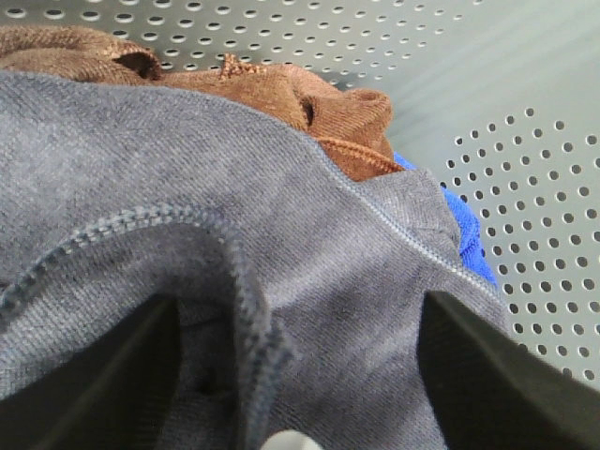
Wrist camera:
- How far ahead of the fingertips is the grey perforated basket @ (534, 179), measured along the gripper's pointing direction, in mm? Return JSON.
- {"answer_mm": 111}
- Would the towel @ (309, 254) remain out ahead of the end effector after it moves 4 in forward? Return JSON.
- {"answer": false}
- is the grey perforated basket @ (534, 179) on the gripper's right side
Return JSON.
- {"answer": true}
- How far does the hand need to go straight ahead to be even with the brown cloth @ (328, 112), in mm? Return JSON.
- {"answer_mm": 97}
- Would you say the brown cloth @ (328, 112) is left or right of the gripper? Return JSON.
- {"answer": "right"}
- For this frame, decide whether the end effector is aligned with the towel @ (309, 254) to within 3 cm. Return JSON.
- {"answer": true}
